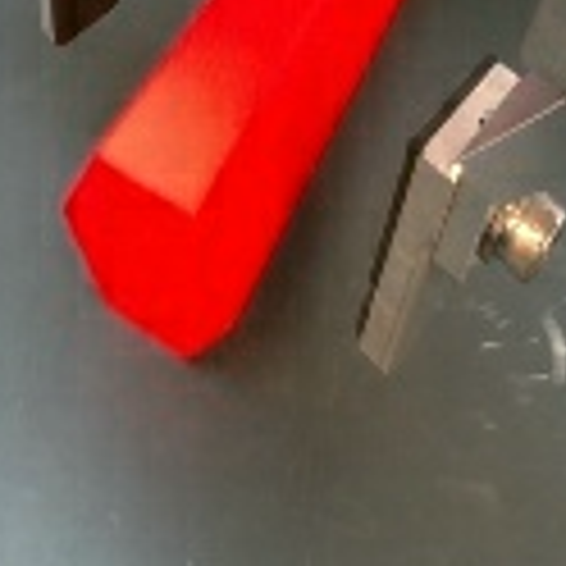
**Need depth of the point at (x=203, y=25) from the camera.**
6.1 in

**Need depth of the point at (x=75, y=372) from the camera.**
5.8 in

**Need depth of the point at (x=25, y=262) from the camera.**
6.3 in

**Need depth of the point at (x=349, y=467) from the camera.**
5.9 in

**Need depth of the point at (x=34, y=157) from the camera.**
6.9 in

